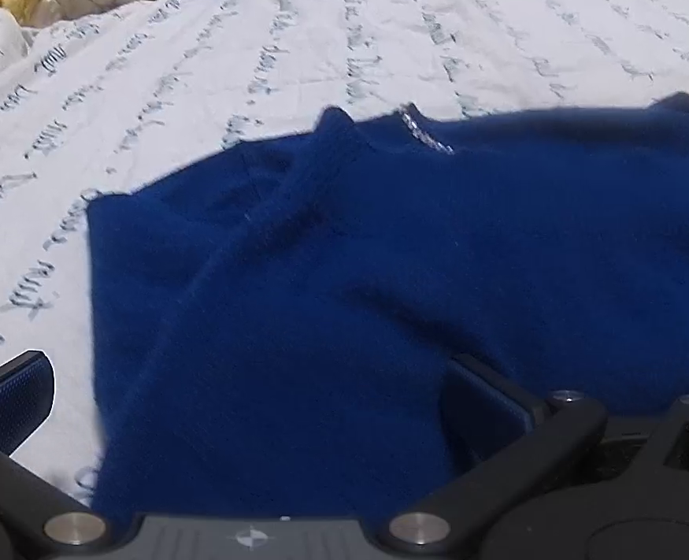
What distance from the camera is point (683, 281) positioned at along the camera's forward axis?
0.191 metres

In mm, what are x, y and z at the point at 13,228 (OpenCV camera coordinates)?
(-162, -23, 254)

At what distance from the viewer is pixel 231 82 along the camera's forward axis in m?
0.373

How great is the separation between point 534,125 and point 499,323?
14.7 centimetres

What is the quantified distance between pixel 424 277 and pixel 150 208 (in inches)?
4.79

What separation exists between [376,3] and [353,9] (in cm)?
2.8

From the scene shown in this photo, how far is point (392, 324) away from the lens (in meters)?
0.179

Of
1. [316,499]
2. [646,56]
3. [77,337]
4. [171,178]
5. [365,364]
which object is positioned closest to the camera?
[316,499]

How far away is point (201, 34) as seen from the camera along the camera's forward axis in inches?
18.58

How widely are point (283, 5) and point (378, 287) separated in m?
0.423

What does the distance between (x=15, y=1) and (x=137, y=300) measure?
594mm

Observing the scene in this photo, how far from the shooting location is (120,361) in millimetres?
173

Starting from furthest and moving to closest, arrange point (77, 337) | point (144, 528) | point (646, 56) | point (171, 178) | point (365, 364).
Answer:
point (646, 56), point (171, 178), point (77, 337), point (365, 364), point (144, 528)

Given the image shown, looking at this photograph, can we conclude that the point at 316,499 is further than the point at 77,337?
No

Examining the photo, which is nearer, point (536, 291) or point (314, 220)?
point (536, 291)

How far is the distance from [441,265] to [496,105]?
160 millimetres

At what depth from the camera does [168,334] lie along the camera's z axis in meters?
0.168

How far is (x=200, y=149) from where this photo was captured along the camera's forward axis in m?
0.300

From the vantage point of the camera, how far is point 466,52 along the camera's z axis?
38.7 centimetres

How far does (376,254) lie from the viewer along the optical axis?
20.9cm

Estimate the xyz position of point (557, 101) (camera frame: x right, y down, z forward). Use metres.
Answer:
(0.130, -0.102, 0.321)

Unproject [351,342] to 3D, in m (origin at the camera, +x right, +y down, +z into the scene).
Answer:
(0.002, 0.019, 0.174)
